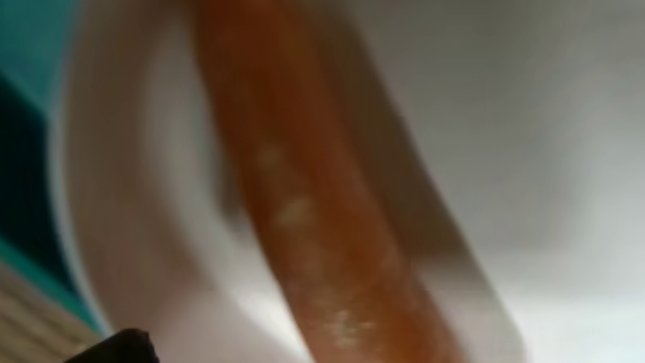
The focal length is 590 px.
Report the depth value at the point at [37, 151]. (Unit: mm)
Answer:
111 millimeters
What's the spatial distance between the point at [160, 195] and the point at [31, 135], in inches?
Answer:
0.9 inches
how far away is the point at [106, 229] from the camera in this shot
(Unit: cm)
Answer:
10.6 centimeters
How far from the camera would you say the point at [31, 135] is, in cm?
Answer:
11.0 centimeters
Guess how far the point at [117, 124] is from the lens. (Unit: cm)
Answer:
9.8 centimeters
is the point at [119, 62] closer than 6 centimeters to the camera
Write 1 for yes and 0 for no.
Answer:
0
